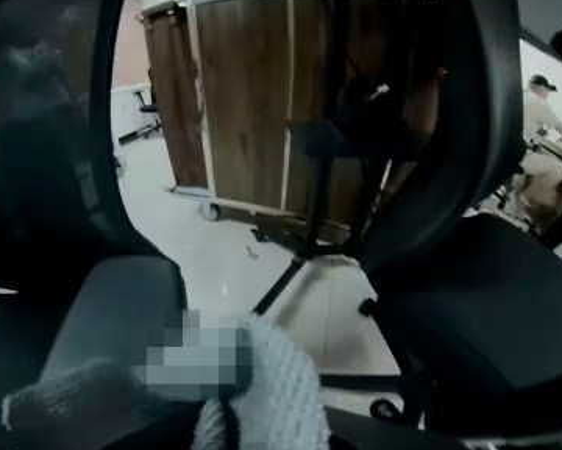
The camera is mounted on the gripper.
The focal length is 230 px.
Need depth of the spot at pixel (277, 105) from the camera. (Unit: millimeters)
It's about 829 millimeters away.
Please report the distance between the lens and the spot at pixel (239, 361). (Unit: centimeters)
It's 7.7 centimeters away.
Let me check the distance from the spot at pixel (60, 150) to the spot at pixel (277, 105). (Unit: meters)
roughly 0.741 meters
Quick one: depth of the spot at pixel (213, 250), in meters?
The depth is 1.022 meters.
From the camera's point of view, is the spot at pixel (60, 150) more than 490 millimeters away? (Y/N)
N
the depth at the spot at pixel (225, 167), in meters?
Roughly 1.009 meters from the viewpoint.
